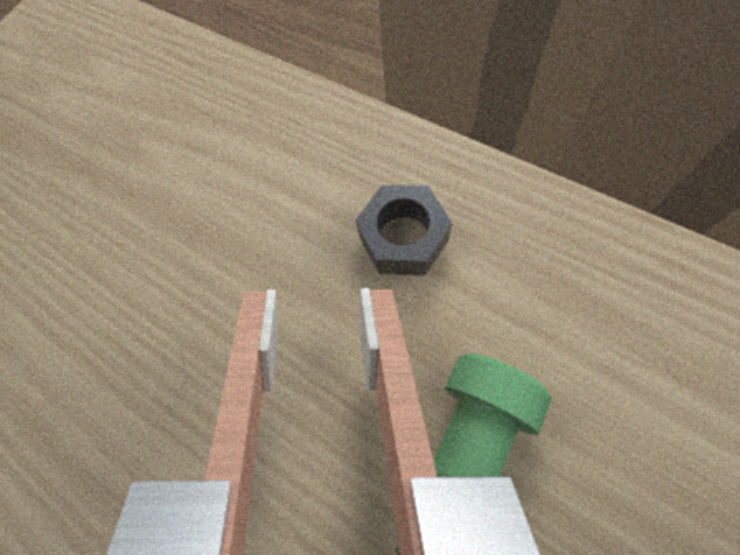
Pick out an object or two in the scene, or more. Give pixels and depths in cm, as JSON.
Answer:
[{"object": "nut", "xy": [404, 206], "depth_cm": 16.1}, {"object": "bolt", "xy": [482, 427], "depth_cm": 12.7}]

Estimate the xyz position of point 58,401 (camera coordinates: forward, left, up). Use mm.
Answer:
(155, 104, -41)

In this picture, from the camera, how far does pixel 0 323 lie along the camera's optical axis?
0.544 ft

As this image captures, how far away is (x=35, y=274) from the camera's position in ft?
0.56

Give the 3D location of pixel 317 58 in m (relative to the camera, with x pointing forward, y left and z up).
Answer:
(0.981, 0.113, 0.454)

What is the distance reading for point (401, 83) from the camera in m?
0.69

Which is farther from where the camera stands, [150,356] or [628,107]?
[628,107]

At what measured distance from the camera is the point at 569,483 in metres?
0.14

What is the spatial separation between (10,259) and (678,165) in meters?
0.62

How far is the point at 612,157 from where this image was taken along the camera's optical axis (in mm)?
608

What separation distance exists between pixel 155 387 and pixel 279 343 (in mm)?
43

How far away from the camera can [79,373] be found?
158 mm

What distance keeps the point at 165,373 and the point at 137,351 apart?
1.3cm

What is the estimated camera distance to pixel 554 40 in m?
0.50

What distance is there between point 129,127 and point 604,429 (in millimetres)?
198

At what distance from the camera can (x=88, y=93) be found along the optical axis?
0.653 feet
